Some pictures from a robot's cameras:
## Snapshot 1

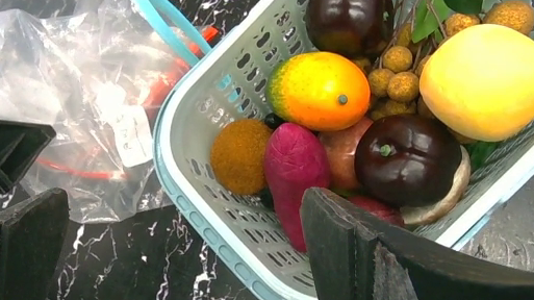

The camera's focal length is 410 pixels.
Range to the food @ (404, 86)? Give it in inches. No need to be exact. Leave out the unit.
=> 11
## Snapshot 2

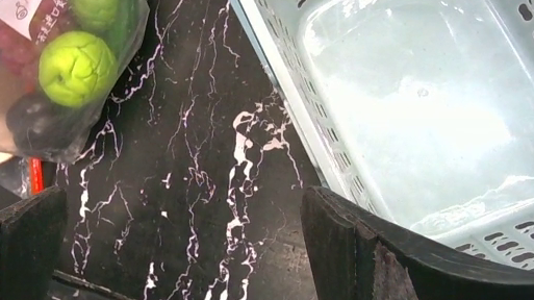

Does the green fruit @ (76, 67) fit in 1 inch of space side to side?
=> no
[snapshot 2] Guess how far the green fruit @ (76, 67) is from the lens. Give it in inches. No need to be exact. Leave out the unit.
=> 14
